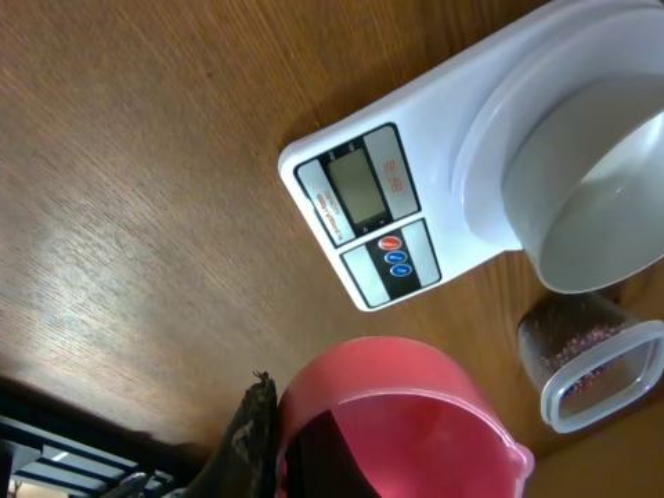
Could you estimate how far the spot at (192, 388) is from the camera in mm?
The depth is 342 mm.
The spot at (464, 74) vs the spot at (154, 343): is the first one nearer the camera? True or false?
True.
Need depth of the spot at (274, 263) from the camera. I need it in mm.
Roughly 287 mm from the viewpoint.
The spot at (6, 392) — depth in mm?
It's roughly 273 mm from the lens.
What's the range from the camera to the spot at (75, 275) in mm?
The depth is 238 mm.
